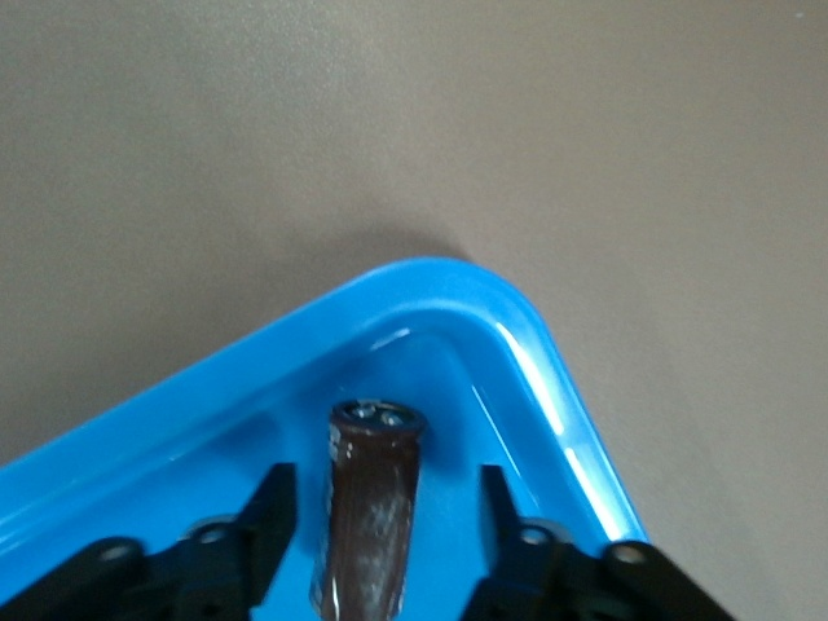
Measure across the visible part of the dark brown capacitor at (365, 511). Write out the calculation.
Physical span: about 2.5 cm
Opposite edges: (327, 508), (413, 516)
Span in the image = sqrt((413 - 327)^2 + (516 - 508)^2) = 86 px
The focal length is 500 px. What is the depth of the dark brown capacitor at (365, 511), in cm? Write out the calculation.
Distance = focal length * physical span / span in the image = 500 * 2.5 / 86 = 14.5 cm
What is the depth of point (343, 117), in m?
0.152
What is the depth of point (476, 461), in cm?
16.6
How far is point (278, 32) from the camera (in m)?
0.148
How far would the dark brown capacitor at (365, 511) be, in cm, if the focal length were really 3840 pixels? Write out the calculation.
Distance = focal length * physical span / span in the image = 3840 * 2.5 / 86 = 111.6 cm
